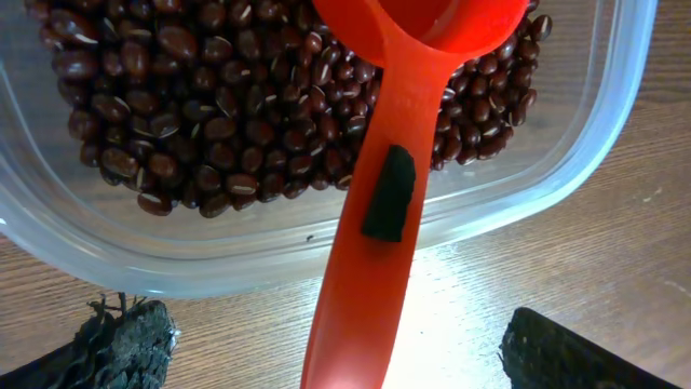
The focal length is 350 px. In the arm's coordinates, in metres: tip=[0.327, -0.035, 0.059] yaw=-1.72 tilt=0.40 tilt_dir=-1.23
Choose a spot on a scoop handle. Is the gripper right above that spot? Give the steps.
Scoop handle: pixel (356, 303)
Going straight down, the gripper lands at: (341, 322)
Error right in the picture: about -0.005 m, ignoring height (the point only appears right of the landing spot because of the viewpoint)
Error up in the picture: about 0.018 m
Picture right, in the arm's axes = (cos(yaw), sin(yaw)) = (cos(-1.72), sin(-1.72)) = (-0.149, -0.989)
Picture up, in the arm's axes = (-sin(yaw), cos(yaw)) = (0.989, -0.149)
Move = error right * picture right + error up * picture up = -0.005 * (-0.149, -0.989) + 0.018 * (0.989, -0.149) = (0.019, 0.002) m
Target = tip + move = (0.327, -0.035) + (0.019, 0.002) = (0.346, -0.033) m
Distance to move = sqrt(0.019^2 + 0.002^2) = 0.019 m
Lined up (within 0.02 m)? 0.019 < 0.02, so yes
